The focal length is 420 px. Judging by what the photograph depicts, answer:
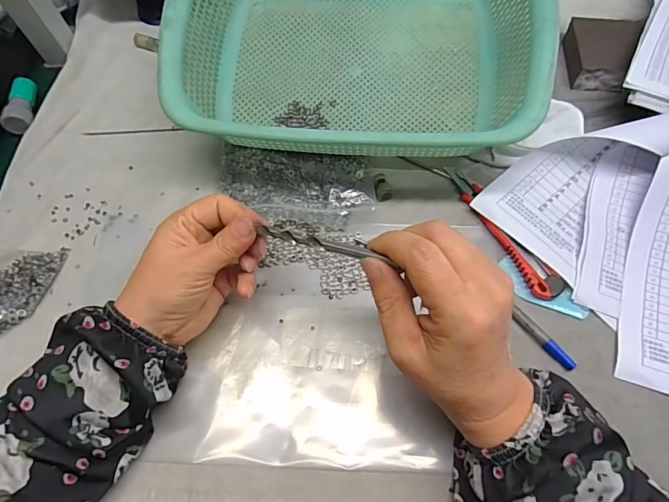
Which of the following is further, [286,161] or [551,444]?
[286,161]

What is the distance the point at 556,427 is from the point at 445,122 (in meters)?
0.26

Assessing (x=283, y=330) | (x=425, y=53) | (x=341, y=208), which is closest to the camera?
(x=283, y=330)

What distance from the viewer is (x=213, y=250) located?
264 mm

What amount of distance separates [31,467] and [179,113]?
0.24m

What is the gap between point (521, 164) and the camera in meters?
0.36

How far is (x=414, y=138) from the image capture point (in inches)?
11.88

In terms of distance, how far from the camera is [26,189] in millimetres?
385

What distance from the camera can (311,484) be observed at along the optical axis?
0.27 meters

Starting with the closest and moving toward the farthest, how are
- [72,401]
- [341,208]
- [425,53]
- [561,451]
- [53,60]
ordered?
[561,451] → [72,401] → [341,208] → [425,53] → [53,60]

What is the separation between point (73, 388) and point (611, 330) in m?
0.36

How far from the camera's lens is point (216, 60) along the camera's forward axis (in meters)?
0.39

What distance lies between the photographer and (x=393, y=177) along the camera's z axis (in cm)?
38.0

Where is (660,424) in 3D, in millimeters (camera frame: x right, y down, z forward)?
(220, 117, 283)

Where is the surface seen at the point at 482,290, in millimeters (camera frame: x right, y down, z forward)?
(71, 19, 202)

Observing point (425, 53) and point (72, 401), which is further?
point (425, 53)

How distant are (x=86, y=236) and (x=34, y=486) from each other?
20.1 centimetres

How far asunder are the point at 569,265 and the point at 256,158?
0.28m

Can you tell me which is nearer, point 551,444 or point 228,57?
point 551,444

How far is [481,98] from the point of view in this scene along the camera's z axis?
378 mm

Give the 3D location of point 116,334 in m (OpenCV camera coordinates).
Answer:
(-0.131, 0.050, 0.252)

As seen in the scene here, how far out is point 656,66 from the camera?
370 millimetres

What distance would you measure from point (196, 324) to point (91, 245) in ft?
0.48
